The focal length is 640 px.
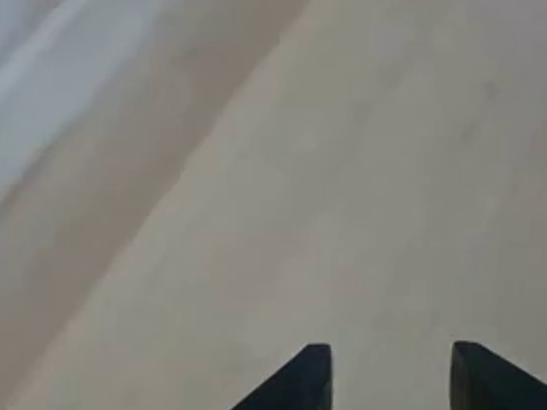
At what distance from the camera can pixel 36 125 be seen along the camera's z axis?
9.01 inches

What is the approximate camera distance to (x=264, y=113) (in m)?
0.21

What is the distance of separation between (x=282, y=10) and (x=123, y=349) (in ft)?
0.41

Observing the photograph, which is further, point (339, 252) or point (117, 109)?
point (117, 109)

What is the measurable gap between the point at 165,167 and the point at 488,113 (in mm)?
99

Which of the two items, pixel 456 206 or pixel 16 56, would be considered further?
pixel 16 56

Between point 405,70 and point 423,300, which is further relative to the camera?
point 405,70

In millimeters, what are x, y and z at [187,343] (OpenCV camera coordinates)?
(-23, 38, 173)

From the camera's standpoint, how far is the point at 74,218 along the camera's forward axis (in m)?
0.20

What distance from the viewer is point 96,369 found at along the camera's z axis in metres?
0.17

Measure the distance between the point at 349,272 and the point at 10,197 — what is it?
4.59 inches

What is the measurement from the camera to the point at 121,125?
0.22m

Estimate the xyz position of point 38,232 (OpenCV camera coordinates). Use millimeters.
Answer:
(-73, 9, 205)

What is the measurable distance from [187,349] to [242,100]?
8.4 centimetres

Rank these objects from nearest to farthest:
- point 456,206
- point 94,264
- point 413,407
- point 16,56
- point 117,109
point 413,407, point 456,206, point 94,264, point 117,109, point 16,56

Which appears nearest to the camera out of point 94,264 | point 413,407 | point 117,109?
point 413,407

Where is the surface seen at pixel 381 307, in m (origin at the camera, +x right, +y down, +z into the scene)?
(0.028, 0.027, 0.164)

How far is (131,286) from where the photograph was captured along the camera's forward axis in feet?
0.61

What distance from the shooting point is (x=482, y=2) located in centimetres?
20.6

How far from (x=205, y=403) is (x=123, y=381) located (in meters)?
0.03

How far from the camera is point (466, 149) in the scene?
0.595 ft

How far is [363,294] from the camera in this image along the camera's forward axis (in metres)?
0.17

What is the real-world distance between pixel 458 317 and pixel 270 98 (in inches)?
3.68
